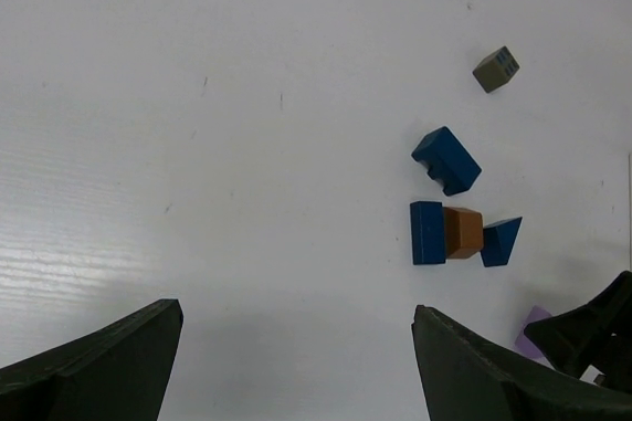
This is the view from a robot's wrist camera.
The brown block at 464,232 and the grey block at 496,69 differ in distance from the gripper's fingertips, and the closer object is the brown block.
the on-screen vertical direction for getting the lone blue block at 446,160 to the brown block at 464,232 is down
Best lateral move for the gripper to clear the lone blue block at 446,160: left.
